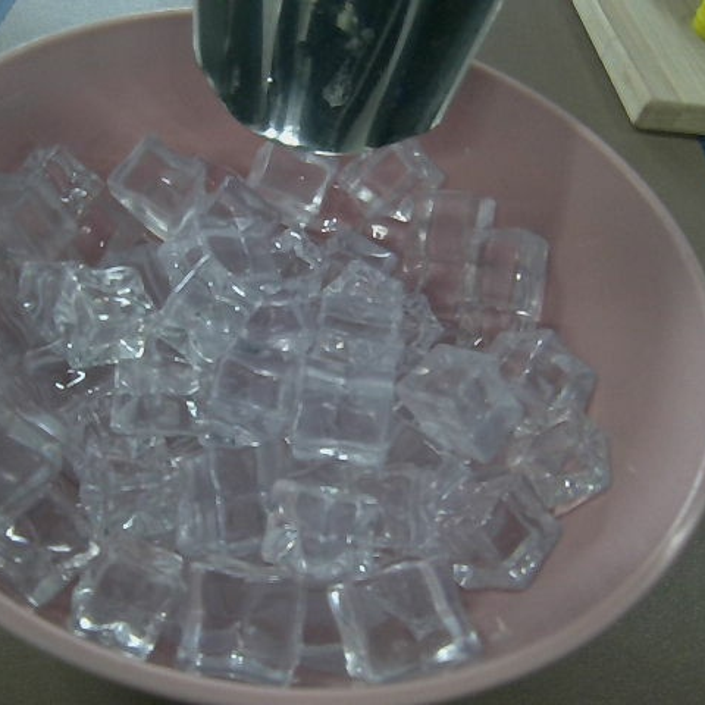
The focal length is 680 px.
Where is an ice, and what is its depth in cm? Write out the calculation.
Position in the image: (241, 623)
Opposite edges: (186, 613), (301, 629)
Span in the image = √((301 - 186)² + (629 - 613)²) = 116 px
Real span ≈ 2.4 cm
Depth = focal length × real span / span in the image = 680 × 2.4 / 116 = 14.1 cm
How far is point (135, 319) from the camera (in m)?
0.179
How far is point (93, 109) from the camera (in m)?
0.210
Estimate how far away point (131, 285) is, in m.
0.181
